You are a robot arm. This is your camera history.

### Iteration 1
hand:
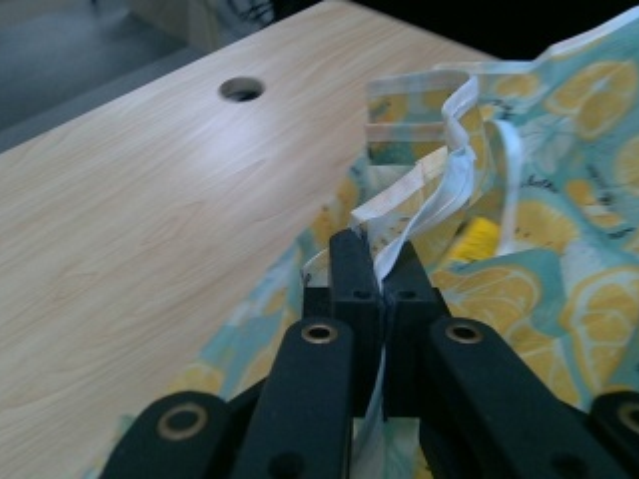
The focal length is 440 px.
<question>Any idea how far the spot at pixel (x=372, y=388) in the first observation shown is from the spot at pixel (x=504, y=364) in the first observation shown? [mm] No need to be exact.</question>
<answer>28</answer>

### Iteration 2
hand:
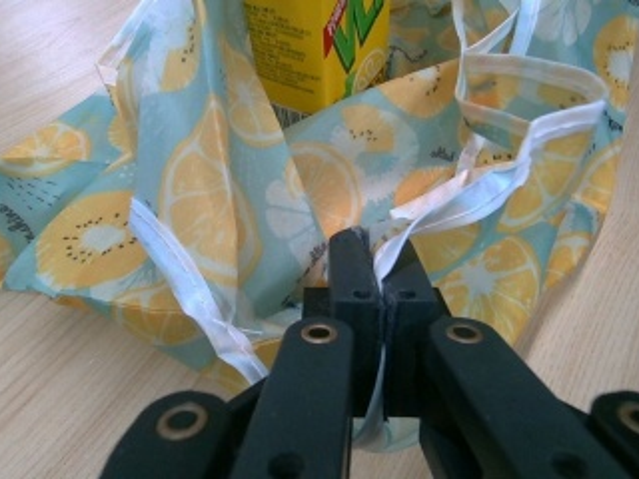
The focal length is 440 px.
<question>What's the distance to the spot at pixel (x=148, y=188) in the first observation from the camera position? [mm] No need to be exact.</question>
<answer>373</answer>
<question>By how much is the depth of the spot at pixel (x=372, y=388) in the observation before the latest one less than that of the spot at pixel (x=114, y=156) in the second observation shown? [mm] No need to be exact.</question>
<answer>139</answer>
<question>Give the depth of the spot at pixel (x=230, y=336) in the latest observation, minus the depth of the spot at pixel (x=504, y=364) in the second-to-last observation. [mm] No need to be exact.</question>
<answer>39</answer>
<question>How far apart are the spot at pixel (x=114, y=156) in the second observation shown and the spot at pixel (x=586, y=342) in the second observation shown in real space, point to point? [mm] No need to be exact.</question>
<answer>229</answer>
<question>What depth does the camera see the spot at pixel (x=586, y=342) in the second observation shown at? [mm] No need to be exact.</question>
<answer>162</answer>
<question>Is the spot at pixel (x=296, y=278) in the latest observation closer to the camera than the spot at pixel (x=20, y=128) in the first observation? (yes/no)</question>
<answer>Yes</answer>
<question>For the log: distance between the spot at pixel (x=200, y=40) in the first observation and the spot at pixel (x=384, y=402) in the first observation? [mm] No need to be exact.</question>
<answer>1745</answer>
